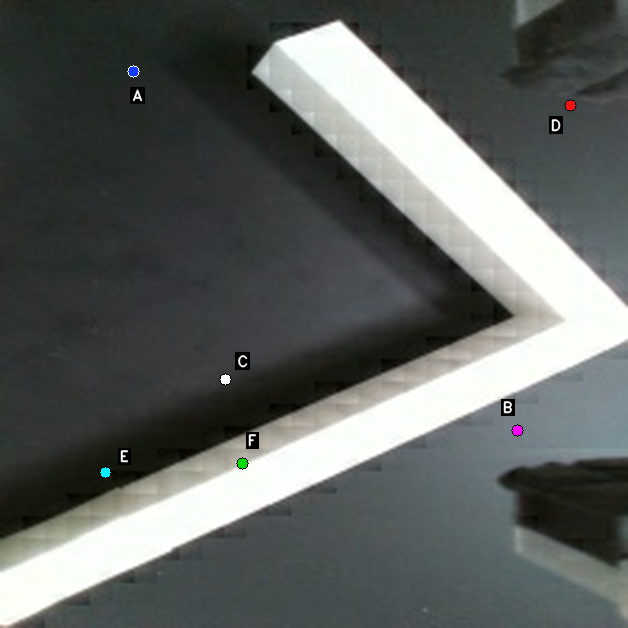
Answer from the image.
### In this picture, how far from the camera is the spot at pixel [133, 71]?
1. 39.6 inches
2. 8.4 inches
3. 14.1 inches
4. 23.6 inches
2

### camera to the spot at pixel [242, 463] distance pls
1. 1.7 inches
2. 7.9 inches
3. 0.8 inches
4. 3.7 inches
2

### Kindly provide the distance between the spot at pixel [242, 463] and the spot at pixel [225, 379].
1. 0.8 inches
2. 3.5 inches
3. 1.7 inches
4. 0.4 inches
3

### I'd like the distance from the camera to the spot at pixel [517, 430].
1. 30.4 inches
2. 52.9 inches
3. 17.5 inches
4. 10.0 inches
4

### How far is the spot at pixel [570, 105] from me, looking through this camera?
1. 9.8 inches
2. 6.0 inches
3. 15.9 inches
1

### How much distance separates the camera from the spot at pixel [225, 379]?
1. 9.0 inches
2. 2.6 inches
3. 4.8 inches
1

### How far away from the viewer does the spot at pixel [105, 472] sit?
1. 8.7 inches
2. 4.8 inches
1

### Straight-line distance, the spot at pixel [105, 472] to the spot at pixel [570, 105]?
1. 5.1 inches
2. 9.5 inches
2

